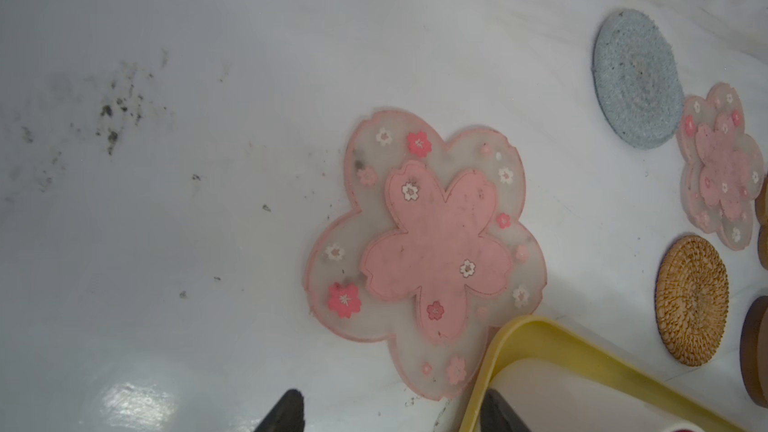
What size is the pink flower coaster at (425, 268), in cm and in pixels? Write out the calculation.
Actual size ≈ 14.2 cm
Edges: (395, 366), (477, 128)
Apparent size = √((477 − 395)² + (366 − 128)²) = 252 px
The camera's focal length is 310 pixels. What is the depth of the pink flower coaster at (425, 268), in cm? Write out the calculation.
Depth = focal length × actual size ÷ apparent size = 310 × 14.2 ÷ 252 = 17.5 cm
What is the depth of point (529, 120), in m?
0.210
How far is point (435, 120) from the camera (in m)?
0.183
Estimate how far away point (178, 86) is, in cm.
13.5
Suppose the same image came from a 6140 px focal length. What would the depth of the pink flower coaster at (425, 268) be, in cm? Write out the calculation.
Depth = focal length × actual size ÷ apparent size = 6140 × 14.2 ÷ 252 = 346.0 cm
